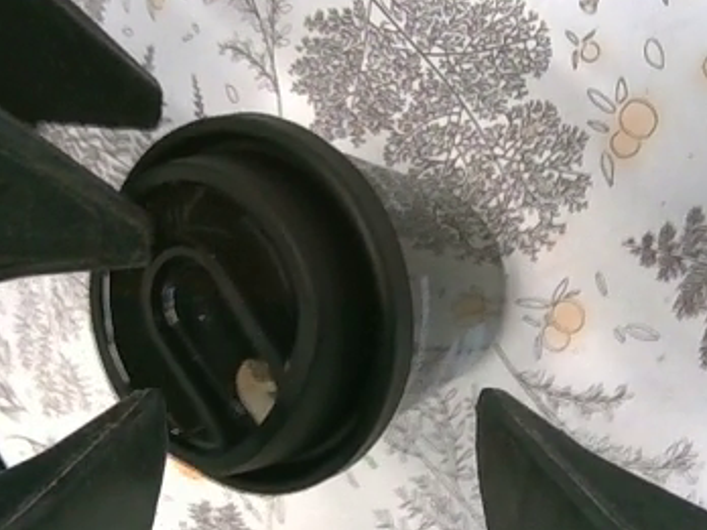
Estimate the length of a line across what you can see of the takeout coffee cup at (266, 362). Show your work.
Actual span ≈ 7.8 cm
Endpoints: (217, 481), (352, 159)
Apparent span = √((352 − 217)² + (481 − 159)²) = 349 px
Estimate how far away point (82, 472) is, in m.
0.101
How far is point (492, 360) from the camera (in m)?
0.255
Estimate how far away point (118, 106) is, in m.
0.218
